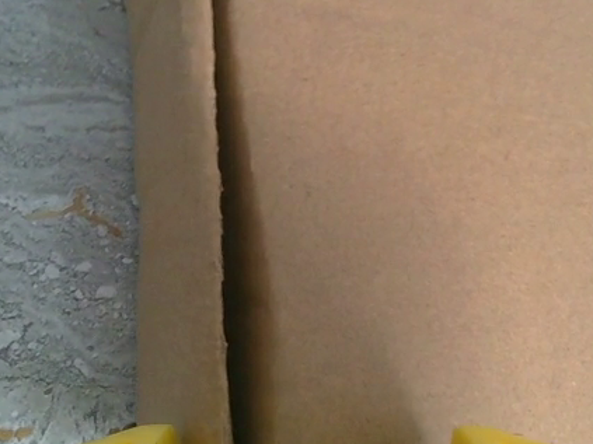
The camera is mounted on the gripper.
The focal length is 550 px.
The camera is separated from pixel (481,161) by 5 inches.
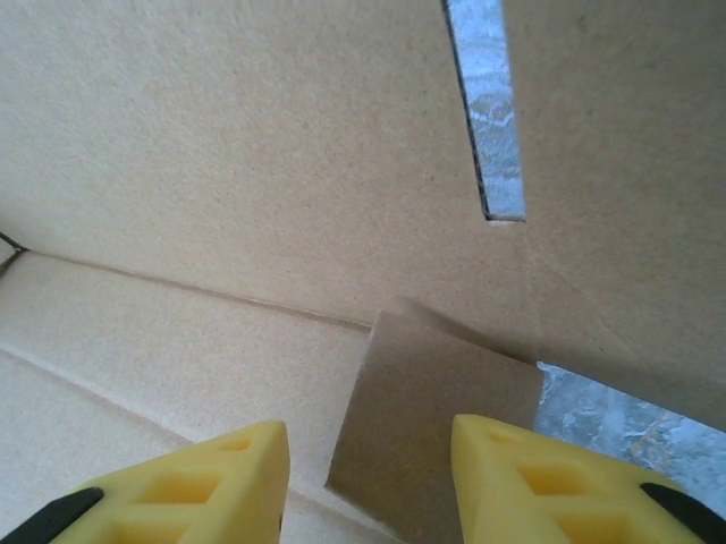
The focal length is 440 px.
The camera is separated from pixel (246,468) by 3 inches.
